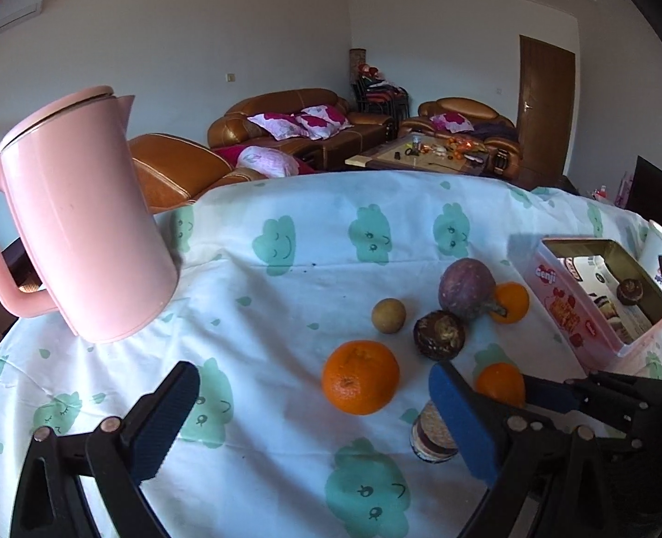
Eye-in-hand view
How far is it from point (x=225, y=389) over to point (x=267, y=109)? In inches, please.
107.9 in.
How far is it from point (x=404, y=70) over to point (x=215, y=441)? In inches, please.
184.1 in.
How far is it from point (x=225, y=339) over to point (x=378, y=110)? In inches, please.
160.8 in.
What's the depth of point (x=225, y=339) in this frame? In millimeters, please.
199 mm.
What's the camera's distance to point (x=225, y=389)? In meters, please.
0.167 m.
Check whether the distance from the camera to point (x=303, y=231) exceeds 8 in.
Yes.
